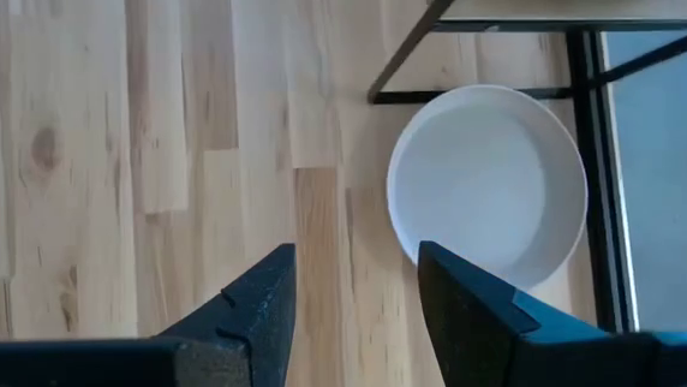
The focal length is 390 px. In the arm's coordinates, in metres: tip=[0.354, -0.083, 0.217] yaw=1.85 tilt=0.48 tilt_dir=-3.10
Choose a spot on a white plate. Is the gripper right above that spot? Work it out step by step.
White plate: pixel (488, 182)
Where the gripper would land: (304, 243)
Gap right in the image ≈ 0.169 m
Gap up in the image ≈ 0.057 m
Image right, in the arm's axes = (cos(yaw), sin(yaw)) = (cos(1.85), sin(1.85)) = (-0.276, 0.961)
Image up, in the arm's axes = (-sin(yaw), cos(yaw)) = (-0.961, -0.276)
Move = gap right × image right + gap up × image up = 0.169 × (-0.276, 0.961) + 0.057 × (-0.961, -0.276) = (-0.101, 0.147) m
New position = tip + move = (0.354, -0.083) + (-0.101, 0.147) = (0.253, 0.064) m
Length of the move = √((-0.101)² + 0.147²) = 0.178 m
Lined up (within 0.02 m)? 0.178 ≥ 0.02, so no
